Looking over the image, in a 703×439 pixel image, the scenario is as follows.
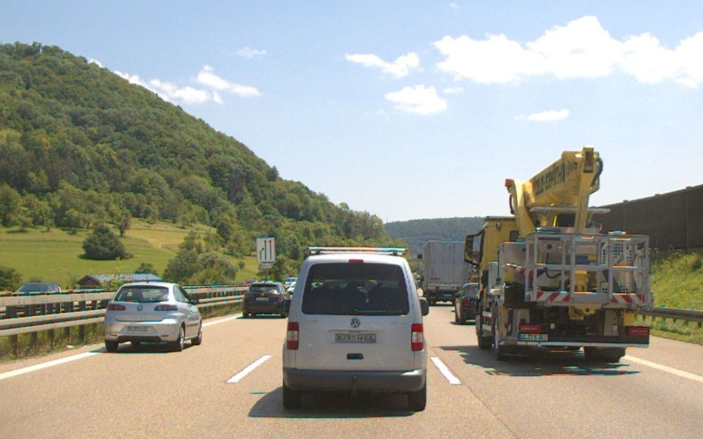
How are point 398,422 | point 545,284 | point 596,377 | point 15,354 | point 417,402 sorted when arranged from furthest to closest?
point 15,354 → point 545,284 → point 596,377 → point 417,402 → point 398,422

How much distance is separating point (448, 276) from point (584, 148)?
50.0 meters

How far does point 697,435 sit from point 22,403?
798cm

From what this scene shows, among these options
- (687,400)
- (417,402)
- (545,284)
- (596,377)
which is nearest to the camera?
(417,402)

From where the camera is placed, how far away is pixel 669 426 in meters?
11.8

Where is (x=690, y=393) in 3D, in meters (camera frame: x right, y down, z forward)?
(4.66, 2.27, 15.33)

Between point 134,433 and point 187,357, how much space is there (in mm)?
10713

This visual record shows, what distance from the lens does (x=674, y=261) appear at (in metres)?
51.6

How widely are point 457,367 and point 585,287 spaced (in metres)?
2.62

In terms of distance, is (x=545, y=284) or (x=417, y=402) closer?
(x=417, y=402)

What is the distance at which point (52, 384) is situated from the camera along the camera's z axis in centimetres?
1654

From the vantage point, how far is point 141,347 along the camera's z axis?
25569mm

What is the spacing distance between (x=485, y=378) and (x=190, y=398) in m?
5.10

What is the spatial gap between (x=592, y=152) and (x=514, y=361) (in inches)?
166

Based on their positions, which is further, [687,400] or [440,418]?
[687,400]

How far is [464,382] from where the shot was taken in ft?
55.5

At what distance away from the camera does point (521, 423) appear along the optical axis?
473 inches

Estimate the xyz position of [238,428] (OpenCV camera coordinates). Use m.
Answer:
(-1.18, 2.08, 11.72)

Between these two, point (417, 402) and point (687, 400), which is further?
point (687, 400)

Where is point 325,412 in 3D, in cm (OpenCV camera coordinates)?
(-30, 213, 1304)

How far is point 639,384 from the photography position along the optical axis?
1649 cm

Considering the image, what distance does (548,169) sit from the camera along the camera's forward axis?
22.2m

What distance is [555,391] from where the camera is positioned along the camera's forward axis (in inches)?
617
